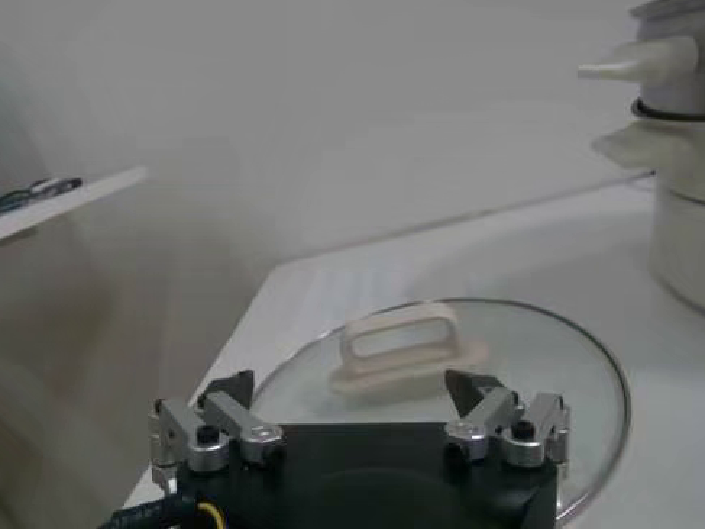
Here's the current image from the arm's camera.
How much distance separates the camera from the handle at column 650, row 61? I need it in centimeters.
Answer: 29.3 cm.
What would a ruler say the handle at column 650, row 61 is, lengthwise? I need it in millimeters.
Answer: 74 mm.
